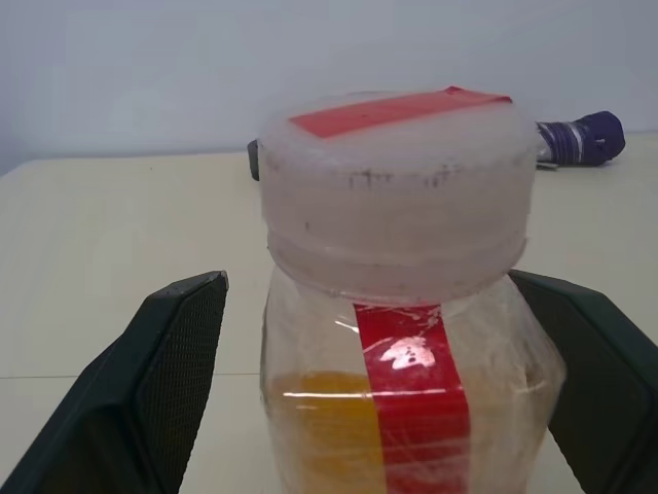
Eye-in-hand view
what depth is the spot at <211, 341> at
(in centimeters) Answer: 8.6 centimeters
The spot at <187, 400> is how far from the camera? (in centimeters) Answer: 7.1 centimeters
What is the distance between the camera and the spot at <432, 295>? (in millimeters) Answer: 71 millimeters
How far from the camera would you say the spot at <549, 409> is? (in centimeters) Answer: 6.7 centimeters
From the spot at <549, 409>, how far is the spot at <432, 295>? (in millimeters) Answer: 26 millimeters
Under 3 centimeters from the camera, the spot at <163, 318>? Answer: no
